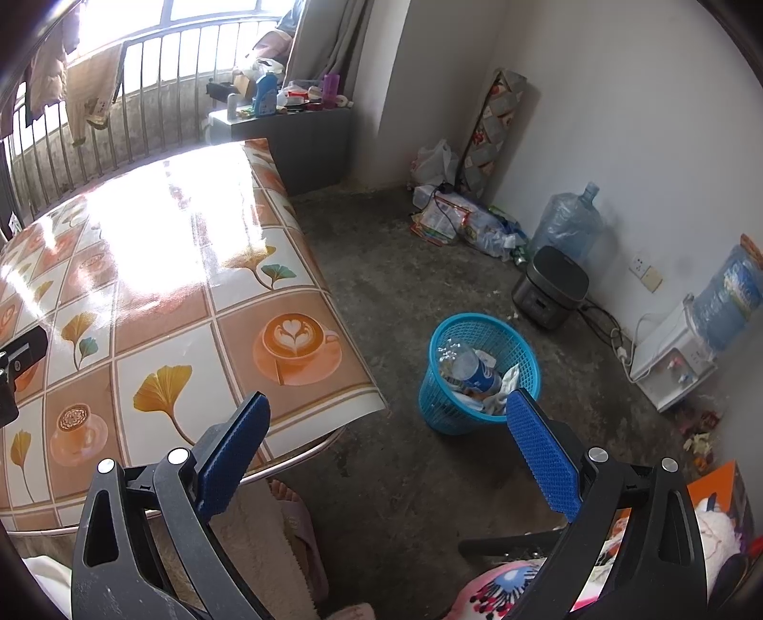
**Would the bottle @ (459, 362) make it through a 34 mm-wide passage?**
No

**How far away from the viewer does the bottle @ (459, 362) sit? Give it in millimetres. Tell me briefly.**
About 550 mm from the camera.

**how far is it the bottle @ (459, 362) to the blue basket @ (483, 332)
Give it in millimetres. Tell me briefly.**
Just about 159 mm.

